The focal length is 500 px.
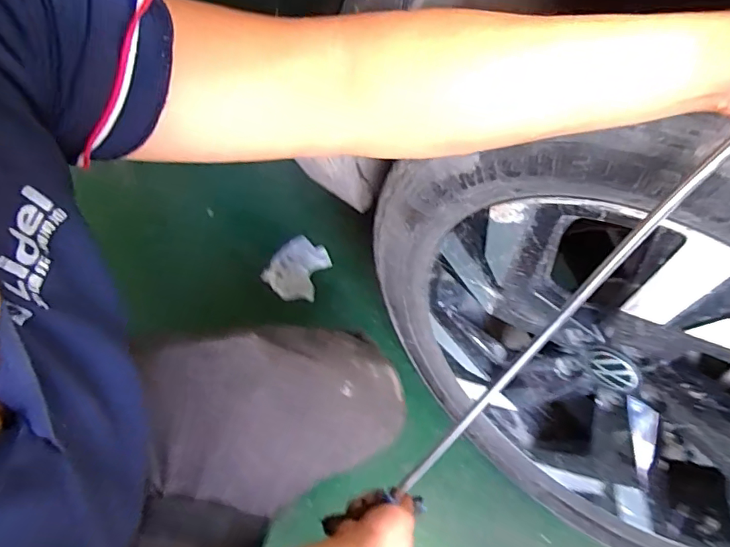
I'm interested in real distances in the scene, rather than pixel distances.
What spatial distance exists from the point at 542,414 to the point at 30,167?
76.1 centimetres

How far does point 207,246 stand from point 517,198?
2.647 ft

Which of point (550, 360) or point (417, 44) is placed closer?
point (417, 44)

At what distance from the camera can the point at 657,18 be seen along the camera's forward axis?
0.997ft

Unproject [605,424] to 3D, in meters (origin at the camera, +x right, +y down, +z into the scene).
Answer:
(0.317, 0.200, 0.656)

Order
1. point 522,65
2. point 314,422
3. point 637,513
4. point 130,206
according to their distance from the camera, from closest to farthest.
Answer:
point 522,65, point 314,422, point 637,513, point 130,206

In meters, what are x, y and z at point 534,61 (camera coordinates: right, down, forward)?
(0.107, -0.133, 0.313)

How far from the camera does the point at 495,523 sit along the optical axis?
2.723 feet

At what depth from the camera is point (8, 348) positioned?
0.815 ft

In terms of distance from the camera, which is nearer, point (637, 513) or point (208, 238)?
point (637, 513)

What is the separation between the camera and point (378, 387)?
0.597m

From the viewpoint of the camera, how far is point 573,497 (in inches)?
29.89

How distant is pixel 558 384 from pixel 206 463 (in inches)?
18.11

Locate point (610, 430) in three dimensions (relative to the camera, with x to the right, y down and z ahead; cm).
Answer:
(32.1, 20.5, 65.0)

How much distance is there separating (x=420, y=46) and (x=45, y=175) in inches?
9.11

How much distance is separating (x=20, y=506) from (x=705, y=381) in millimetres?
605

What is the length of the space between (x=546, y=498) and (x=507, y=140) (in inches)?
26.05

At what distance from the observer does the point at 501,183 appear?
1.648 feet

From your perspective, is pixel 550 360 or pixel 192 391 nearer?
pixel 192 391

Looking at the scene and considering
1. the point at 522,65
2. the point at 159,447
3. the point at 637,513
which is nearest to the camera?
the point at 522,65

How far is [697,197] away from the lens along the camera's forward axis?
1.225 feet

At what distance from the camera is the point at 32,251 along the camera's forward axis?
25.8 centimetres

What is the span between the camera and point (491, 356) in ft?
2.368
